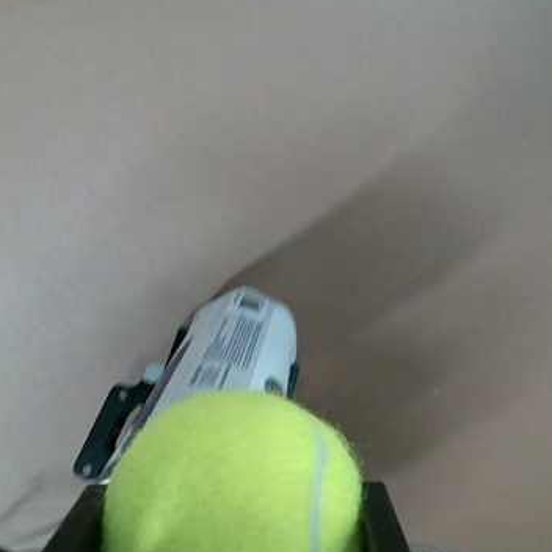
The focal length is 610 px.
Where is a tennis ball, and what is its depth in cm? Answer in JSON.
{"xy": [236, 510], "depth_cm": 12.3}
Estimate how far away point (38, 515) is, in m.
0.50
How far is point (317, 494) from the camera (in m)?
0.13
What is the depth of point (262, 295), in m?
0.40
